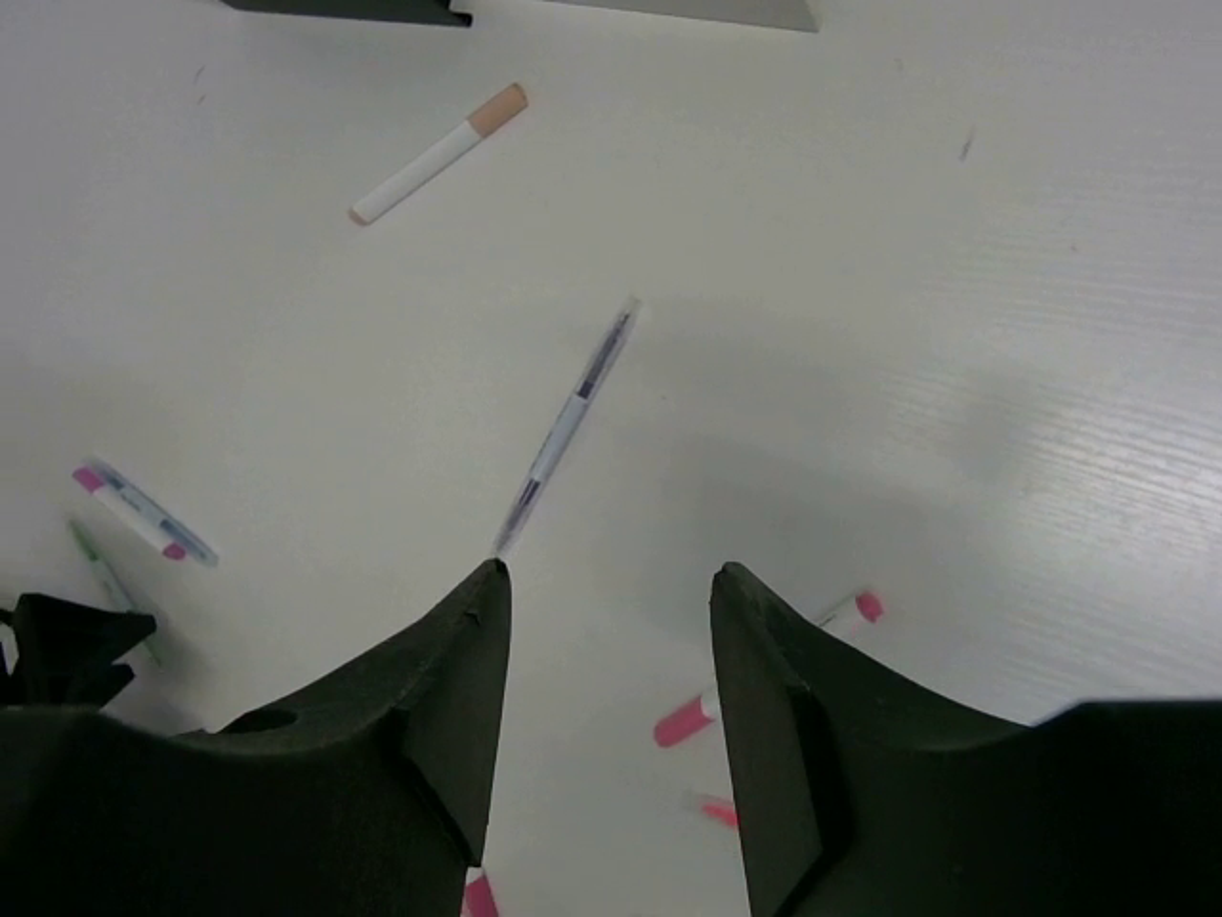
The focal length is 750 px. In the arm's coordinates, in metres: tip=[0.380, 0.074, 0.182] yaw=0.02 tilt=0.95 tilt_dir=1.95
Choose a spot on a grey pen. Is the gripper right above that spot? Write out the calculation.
Grey pen: at (575, 409)
Going straight down, the gripper lands at: (814, 518)
Gap right in the image ≈ -0.114 m
Gap up in the image ≈ 0.051 m
Image right, in the arm's axes = (cos(yaw), sin(yaw)) = (cos(0.02), sin(0.02)) = (1.000, 0.020)
Image up, in the arm's axes = (-sin(yaw), cos(yaw)) = (-0.020, 1.000)
Move = gap right × image right + gap up × image up = -0.114 × (1.000, 0.020) + 0.051 × (-0.020, 1.000) = (-0.115, 0.049) m
Goal = tip + move = (0.380, 0.074) + (-0.115, 0.049) = (0.265, 0.123) m
Length of the move = √((-0.115)² + 0.049²) = 0.125 m
Lined up (within 0.02 m)? 0.125 ≥ 0.02, so no
